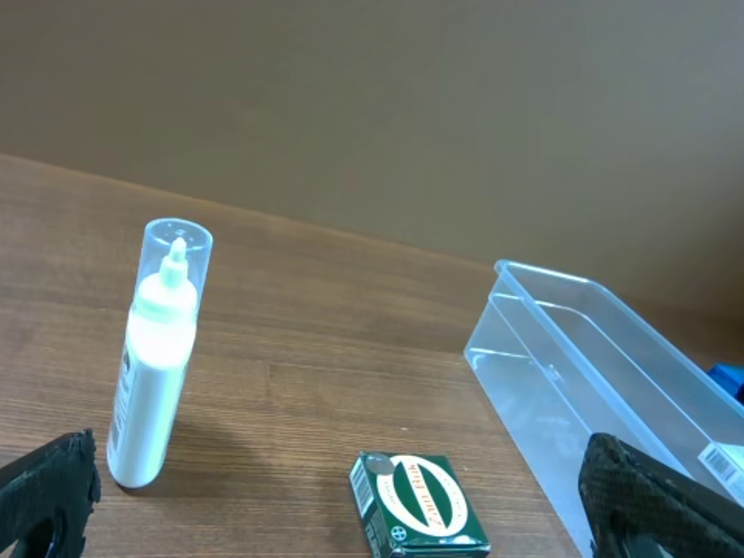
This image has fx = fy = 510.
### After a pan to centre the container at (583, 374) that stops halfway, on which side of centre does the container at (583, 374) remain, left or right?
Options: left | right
right

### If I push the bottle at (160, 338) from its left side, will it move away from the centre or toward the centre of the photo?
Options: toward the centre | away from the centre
toward the centre

